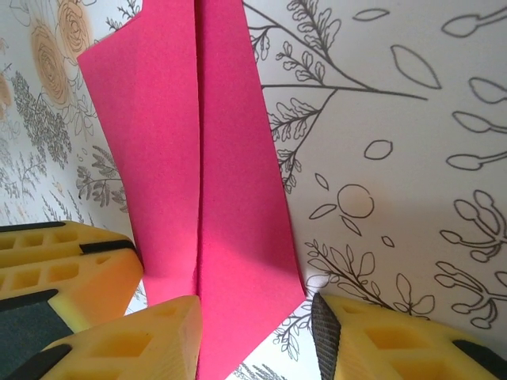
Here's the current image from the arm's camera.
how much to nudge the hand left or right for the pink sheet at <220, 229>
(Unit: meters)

About 0.013m left.

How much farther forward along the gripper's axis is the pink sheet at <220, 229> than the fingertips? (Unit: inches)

Close to 0.9in.

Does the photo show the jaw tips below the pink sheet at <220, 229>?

Yes.

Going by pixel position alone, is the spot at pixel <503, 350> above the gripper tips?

No.

